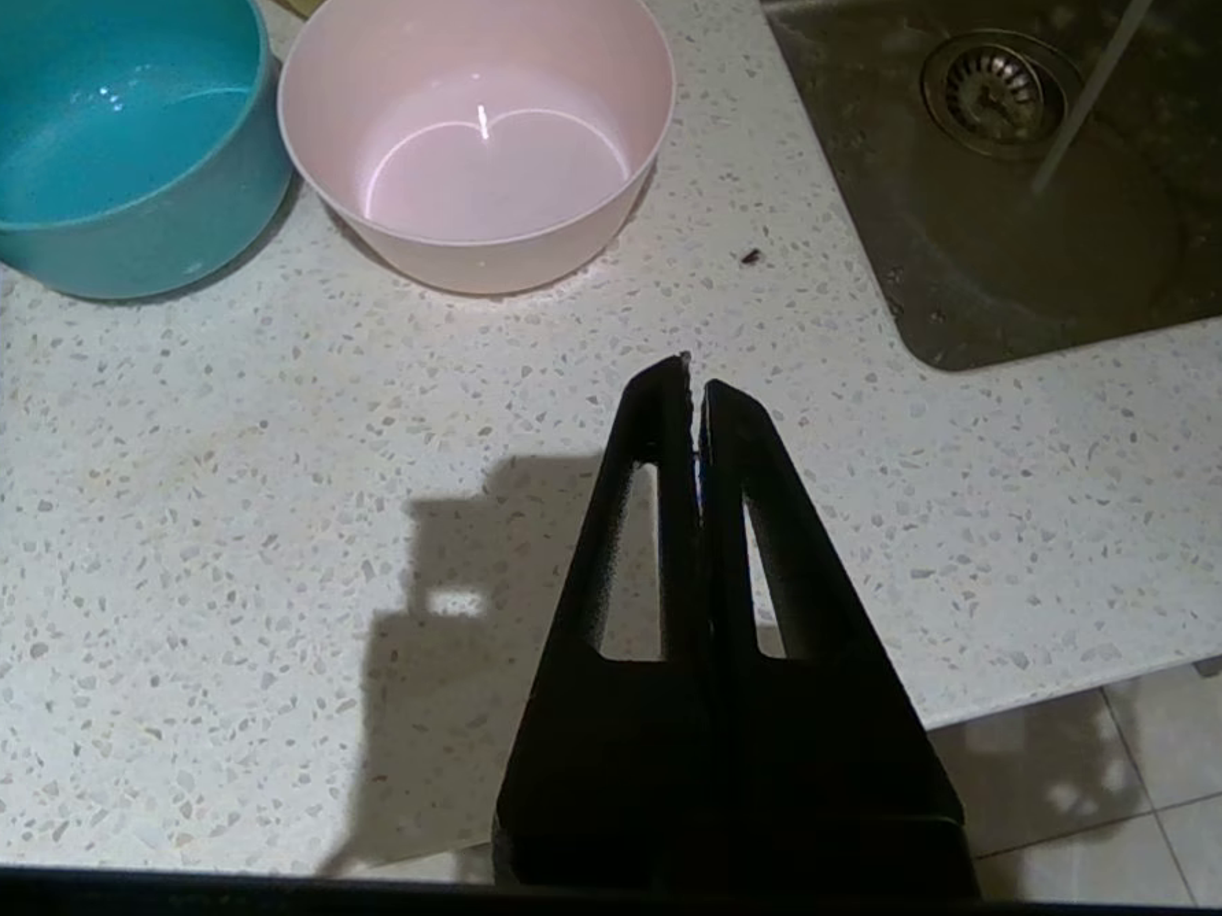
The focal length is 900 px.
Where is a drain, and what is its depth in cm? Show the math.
Position in the image: (996, 77)
Opposite edges: (929, 57), (1059, 122)
Span in the image = sqrt((1059 - 929)^2 + (122 - 57)^2) = 145 px
True span: about 9.4 cm
Depth = focal length * true span / span in the image = 900 * 9.4 / 145 = 58.3 cm
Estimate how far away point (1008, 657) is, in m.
0.243
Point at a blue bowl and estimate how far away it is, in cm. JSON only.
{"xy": [76, 84], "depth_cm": 30.7}
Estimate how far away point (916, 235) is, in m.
0.537
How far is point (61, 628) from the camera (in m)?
0.242
